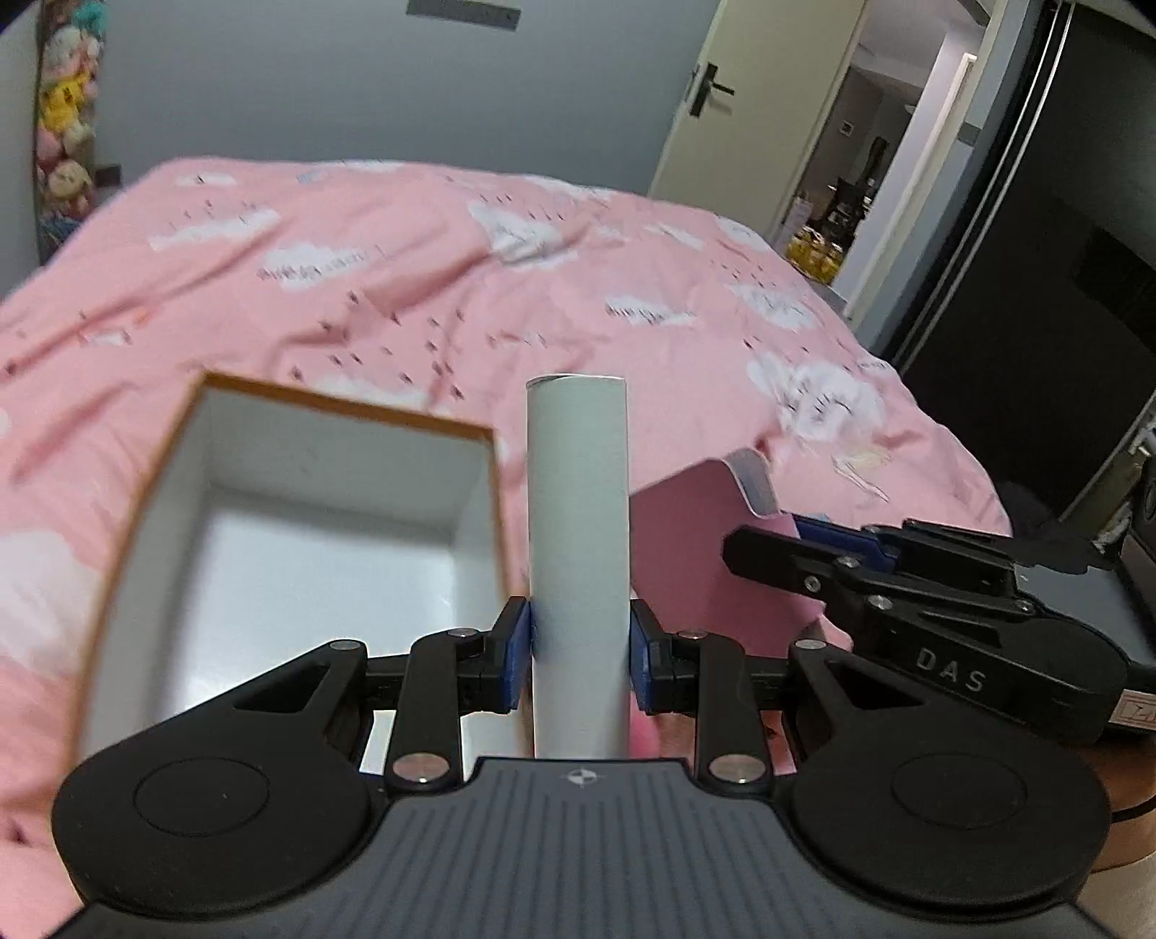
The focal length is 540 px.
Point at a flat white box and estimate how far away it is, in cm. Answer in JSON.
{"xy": [576, 535], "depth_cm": 13.5}
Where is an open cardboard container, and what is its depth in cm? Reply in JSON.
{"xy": [290, 521], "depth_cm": 37.7}
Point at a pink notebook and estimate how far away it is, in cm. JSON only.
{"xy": [716, 550], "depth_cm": 20.3}
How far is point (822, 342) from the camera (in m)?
0.987
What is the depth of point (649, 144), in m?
1.987
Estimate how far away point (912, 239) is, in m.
1.780
